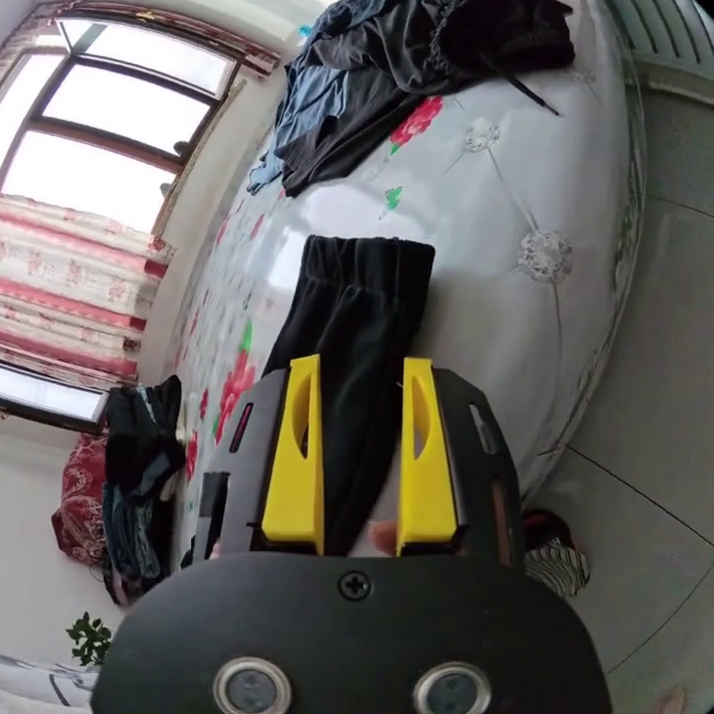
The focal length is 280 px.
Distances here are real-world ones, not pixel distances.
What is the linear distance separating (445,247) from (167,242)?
1.950 meters

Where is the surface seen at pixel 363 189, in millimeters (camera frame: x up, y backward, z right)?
(191, -291, 9)

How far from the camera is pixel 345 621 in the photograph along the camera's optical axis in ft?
0.122

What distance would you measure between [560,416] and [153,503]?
1099 mm

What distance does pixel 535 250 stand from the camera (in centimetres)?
13.2

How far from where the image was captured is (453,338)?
0.160 meters

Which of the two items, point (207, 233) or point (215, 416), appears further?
point (207, 233)

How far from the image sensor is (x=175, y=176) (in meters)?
1.525

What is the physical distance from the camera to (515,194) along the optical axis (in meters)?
0.145

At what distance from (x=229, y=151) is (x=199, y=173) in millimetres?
254

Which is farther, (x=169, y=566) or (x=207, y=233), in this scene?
(x=207, y=233)

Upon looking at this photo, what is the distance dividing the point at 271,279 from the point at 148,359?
181.4 cm

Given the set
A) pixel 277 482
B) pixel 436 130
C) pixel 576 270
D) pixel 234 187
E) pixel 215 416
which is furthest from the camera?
pixel 234 187

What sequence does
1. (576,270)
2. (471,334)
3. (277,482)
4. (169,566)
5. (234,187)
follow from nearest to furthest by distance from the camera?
(277,482) < (576,270) < (471,334) < (169,566) < (234,187)

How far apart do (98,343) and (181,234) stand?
0.922 m

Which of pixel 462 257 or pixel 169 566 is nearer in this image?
pixel 462 257

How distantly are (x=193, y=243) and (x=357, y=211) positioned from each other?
1.805 metres

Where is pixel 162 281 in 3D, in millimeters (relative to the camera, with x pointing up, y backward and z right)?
(515, -1563, -1280)

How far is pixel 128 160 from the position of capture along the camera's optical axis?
1.274m

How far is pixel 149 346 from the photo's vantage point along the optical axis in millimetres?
1646

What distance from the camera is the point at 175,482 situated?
0.762 m

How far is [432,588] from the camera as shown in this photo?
0.042 m

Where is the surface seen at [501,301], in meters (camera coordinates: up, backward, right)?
(0.031, -0.142, 0.079)
